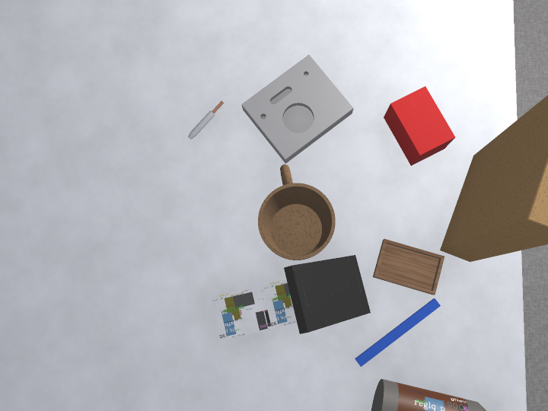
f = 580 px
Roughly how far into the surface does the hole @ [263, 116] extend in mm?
9 millimetres
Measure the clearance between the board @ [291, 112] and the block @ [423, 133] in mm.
37 millimetres
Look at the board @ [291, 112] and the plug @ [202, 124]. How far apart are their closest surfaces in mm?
24 millimetres
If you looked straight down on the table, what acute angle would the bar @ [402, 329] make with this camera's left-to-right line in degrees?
36 degrees
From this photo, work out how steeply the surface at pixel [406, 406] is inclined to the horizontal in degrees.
27 degrees
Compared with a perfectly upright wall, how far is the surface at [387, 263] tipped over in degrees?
90 degrees
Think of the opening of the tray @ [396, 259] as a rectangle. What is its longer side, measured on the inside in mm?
62 millimetres
